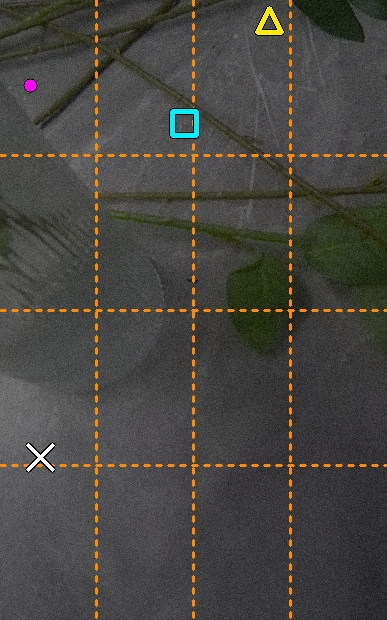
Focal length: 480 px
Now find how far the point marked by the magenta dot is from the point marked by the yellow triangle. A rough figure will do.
16 cm
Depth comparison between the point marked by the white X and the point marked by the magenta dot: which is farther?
the point marked by the magenta dot
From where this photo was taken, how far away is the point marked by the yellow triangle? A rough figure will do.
30 cm
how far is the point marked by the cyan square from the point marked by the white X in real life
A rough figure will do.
20 cm
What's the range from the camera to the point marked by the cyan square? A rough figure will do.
29 cm
